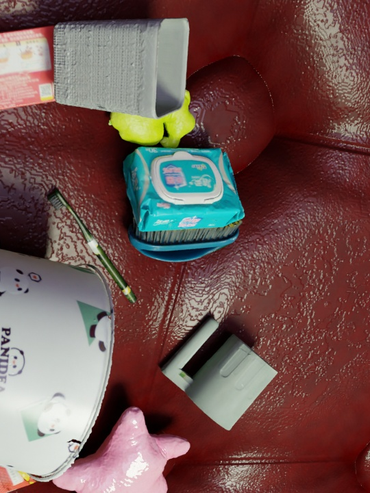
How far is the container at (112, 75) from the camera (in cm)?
62.7
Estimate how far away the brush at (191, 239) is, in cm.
76.7
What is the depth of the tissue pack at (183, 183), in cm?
71.7
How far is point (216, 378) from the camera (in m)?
0.811
